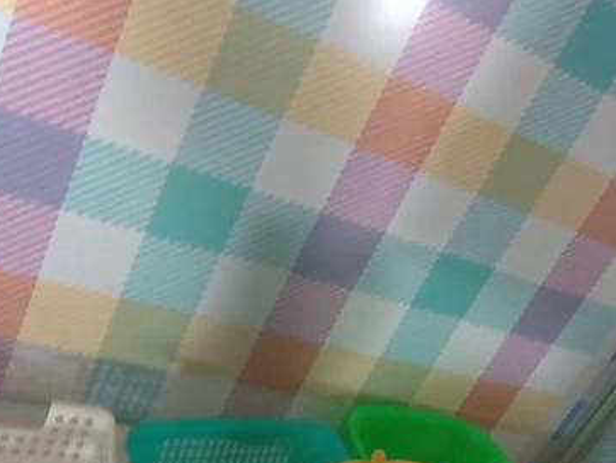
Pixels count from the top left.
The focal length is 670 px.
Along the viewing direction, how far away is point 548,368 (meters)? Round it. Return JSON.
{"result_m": 1.00}

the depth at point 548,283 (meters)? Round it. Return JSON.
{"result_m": 0.91}

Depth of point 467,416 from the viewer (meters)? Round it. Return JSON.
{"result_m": 1.01}

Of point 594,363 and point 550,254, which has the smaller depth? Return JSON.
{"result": "point 550,254"}

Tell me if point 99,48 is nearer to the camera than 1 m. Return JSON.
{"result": true}

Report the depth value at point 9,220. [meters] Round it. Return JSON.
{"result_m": 0.71}

